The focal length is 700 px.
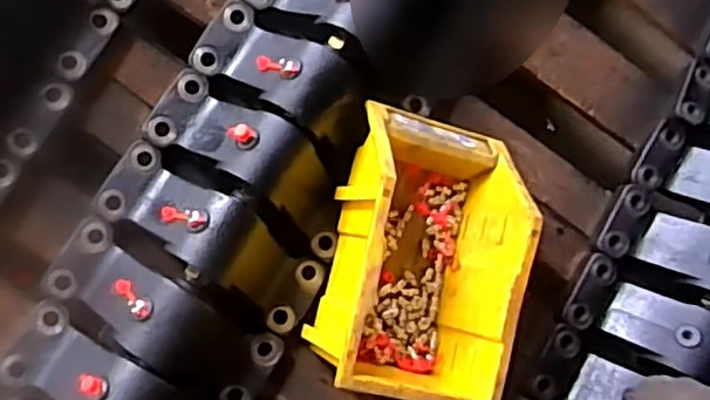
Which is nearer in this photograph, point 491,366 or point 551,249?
point 491,366

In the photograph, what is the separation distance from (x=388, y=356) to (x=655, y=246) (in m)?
0.30

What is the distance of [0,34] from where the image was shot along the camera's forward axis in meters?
0.58

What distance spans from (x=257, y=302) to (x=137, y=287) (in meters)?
0.11

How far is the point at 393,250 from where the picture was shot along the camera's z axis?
2.284 feet

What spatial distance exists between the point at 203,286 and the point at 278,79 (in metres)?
0.20

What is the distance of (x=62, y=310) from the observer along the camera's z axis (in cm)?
59.2

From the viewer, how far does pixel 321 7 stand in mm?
649

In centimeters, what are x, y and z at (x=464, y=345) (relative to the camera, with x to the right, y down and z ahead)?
(9.5, 13.2, 66.0)

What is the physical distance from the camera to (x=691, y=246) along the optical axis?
2.484 feet

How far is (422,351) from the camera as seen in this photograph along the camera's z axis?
692 millimetres

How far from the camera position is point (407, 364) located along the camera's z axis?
0.68 m

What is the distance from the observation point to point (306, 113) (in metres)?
0.62

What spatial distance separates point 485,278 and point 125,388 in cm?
33.2

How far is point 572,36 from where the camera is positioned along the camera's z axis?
795 millimetres

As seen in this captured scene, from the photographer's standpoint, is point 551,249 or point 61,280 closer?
point 61,280

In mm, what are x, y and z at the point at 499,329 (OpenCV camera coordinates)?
(119, 110, 626)

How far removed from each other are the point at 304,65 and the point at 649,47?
0.44 meters

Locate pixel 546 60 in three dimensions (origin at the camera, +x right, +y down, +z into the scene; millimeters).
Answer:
(197, -148, 783)

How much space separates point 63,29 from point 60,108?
7.4cm

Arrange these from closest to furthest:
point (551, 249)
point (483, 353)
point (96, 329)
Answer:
1. point (96, 329)
2. point (483, 353)
3. point (551, 249)

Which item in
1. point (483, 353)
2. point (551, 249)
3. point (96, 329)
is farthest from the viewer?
point (551, 249)
